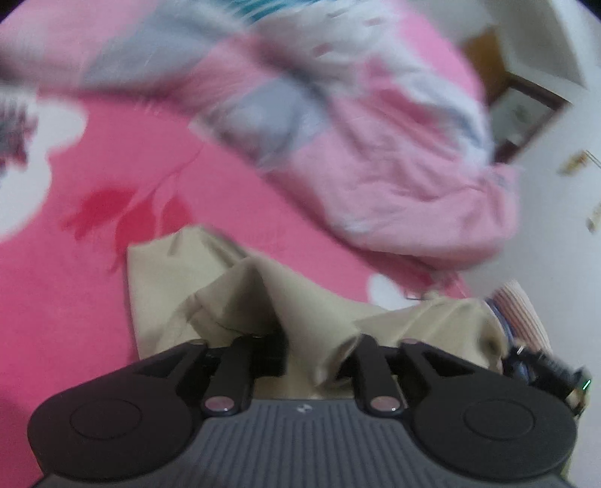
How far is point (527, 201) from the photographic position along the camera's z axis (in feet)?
4.625

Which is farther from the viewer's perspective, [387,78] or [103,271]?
[387,78]

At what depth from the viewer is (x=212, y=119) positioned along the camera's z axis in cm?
35.4

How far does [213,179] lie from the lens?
0.305 m

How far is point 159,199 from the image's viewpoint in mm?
235

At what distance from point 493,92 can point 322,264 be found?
2814 mm

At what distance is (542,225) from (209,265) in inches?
75.39

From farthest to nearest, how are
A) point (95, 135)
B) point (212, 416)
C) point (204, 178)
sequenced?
point (204, 178)
point (95, 135)
point (212, 416)

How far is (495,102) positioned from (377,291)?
2843 mm

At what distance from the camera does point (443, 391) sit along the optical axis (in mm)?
61

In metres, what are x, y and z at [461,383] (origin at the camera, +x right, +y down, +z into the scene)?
(0.043, 0.034, 0.062)

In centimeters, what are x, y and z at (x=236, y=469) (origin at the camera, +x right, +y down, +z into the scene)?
(-1.2, 3.9, 4.0)

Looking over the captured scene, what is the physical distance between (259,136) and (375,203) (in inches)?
7.75

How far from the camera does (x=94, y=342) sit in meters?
0.132

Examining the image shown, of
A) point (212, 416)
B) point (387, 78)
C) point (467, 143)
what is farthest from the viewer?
point (467, 143)

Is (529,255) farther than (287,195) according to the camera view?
Yes

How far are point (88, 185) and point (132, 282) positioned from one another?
0.107 meters

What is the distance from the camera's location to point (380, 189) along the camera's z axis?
0.426 metres

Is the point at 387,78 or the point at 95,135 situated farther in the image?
the point at 387,78

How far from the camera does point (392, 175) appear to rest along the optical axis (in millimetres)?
434

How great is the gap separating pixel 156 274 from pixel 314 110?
1.198 ft

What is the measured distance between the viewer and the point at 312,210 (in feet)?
1.240

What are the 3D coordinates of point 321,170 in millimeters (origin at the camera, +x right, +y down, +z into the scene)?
(26, -119, 372)
